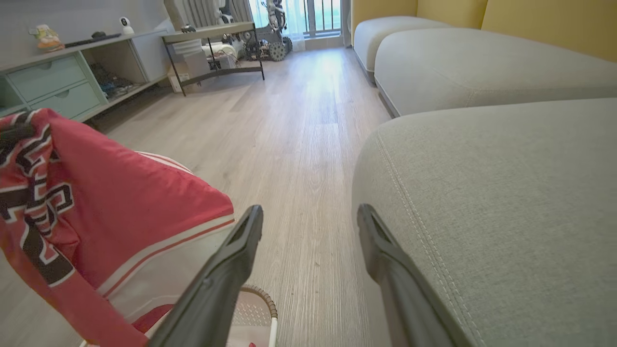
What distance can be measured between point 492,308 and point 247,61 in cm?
344.9

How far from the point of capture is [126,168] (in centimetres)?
20.7

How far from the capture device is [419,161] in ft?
1.09

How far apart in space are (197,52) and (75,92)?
3.431 ft

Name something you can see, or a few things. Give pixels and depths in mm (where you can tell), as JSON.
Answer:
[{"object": "seat", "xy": [506, 193], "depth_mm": 246}, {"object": "black-framed table", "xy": [212, 33]}, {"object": "jersey", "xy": [97, 188], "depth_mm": 200}]

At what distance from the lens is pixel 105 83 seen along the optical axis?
1.73 meters

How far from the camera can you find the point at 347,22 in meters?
3.13

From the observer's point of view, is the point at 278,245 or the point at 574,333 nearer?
the point at 574,333

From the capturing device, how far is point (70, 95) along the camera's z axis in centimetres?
130.0

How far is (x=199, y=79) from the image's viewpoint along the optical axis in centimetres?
212.3

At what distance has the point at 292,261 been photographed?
63.7 centimetres

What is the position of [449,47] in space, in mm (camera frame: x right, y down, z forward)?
(527, -472, 882)

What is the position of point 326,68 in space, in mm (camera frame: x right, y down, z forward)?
(181, -1041, 2360)

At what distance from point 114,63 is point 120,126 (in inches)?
22.56

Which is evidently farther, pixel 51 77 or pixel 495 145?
pixel 51 77

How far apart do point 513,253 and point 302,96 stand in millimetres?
1672

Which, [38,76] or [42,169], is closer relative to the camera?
[42,169]

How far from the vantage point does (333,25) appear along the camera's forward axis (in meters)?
3.42
